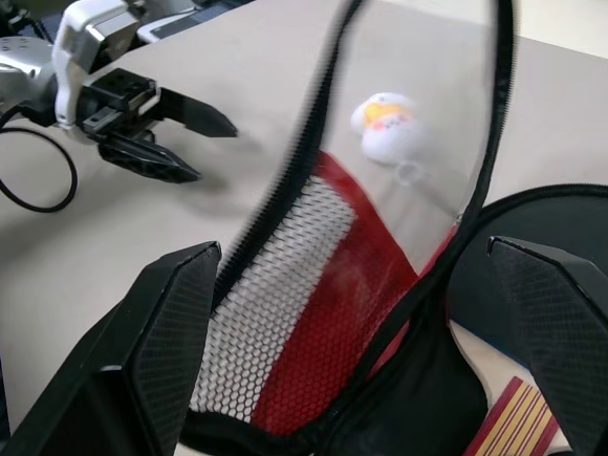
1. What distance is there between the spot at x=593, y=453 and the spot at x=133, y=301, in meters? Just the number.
0.080
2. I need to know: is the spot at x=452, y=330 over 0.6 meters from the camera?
no
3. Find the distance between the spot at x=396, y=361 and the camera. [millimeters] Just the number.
227
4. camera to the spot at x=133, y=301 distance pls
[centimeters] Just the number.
7.2
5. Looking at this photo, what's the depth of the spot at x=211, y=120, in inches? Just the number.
14.0
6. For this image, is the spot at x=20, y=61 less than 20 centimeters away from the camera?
no
